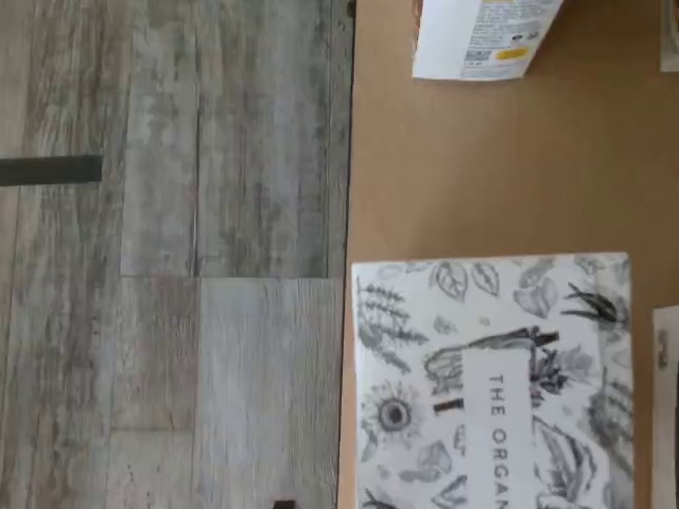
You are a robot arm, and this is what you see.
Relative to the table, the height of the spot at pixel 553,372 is 18.5cm.
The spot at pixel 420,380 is 18.3cm above the table.
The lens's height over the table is 33.0cm.
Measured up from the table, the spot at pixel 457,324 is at 18.3cm.
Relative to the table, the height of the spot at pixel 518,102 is 0.0cm.
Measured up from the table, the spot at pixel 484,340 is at 18.4cm.
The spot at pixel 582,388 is 18.5cm above the table.
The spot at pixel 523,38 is 5.1cm above the table.
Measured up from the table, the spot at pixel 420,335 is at 18.3cm.
